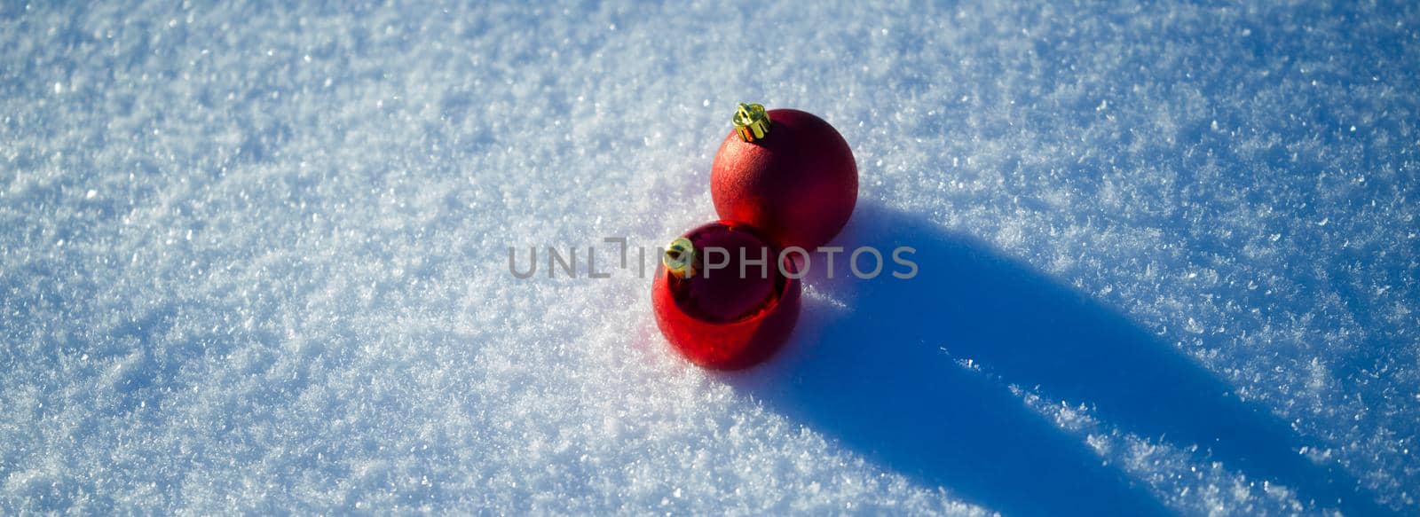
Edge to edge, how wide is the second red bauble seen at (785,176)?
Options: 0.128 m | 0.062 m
0.062 m
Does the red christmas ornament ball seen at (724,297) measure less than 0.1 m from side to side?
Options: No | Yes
Yes
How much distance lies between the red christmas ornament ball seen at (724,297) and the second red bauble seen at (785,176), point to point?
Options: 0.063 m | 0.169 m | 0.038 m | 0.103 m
0.063 m
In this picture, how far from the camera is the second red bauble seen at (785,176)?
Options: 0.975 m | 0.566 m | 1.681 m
0.566 m
